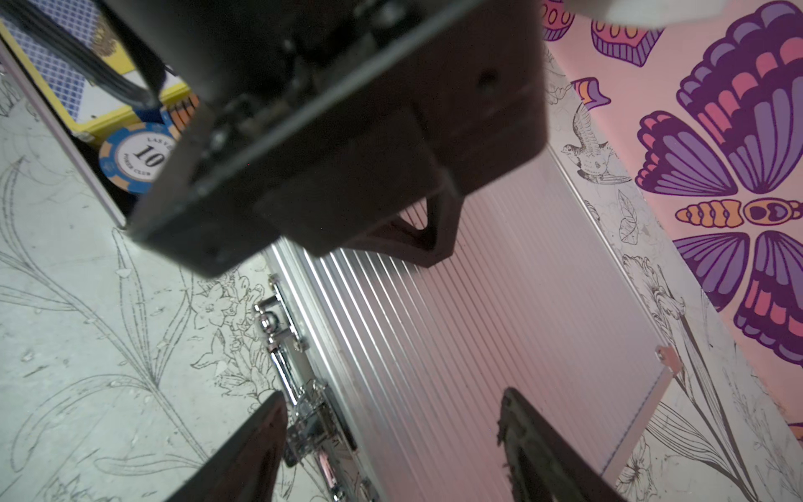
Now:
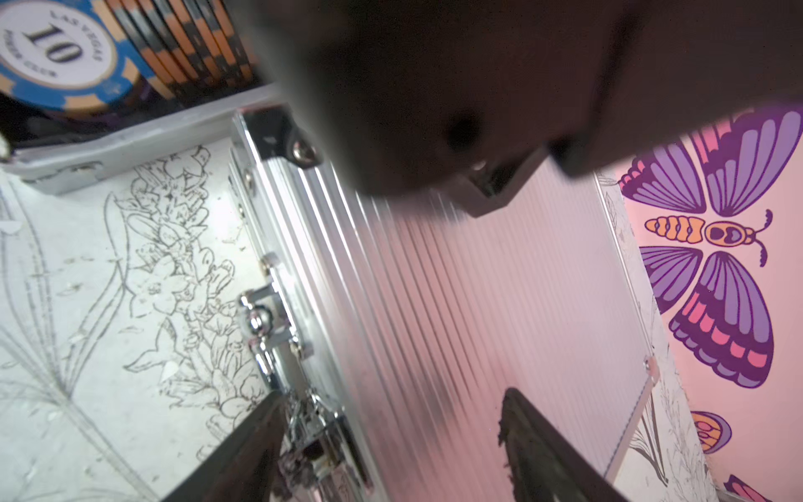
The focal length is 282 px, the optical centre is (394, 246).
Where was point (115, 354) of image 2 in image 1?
[185, 355]
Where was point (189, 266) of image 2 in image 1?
[232, 290]
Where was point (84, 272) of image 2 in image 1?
[166, 299]
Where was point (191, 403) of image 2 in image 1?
[236, 393]
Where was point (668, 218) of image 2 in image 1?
[699, 206]
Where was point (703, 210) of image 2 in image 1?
[735, 190]
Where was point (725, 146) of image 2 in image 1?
[738, 123]
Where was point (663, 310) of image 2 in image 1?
[721, 305]
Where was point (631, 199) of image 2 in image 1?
[653, 192]
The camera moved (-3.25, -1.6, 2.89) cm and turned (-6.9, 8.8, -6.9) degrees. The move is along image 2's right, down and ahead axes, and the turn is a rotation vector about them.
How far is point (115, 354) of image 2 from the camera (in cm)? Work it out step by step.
Same point in image 1: (185, 355)
Lens distortion: small
Without the rotation = (185, 355) rotated by (6.9, -8.8, 6.9) degrees = (107, 299)
Disparity in y = 299 − 354 = -55 px
Pixels from centre = 299 − 246 = 53 px
Depth = (focal length × move down − pixels from centre × move ahead) ÷ disparity = (282 × (-1.6) − 53 × 2.89) ÷ (-55) = (-451.2 − 153.17) ÷ (-55) = -604.37 ÷ (-55) = 11.0 cm
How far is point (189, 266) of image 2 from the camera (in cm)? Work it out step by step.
Same point in image 1: (232, 290)
Lens distortion: small
Without the rotation = (232, 290) rotated by (6.9, -8.8, 6.9) degrees = (167, 234)
Disparity in y = 234 − 266 = -32 px
Pixels from centre = 234 − 246 = -12 px
Depth = (focal length × move down − pixels from centre × move ahead) ÷ disparity = (282 × (-1.6) − (-12) × 2.89) ÷ (-32) = (-451.2 − (-34.68)) ÷ (-32) = -416.52 ÷ (-32) = 13.0 cm
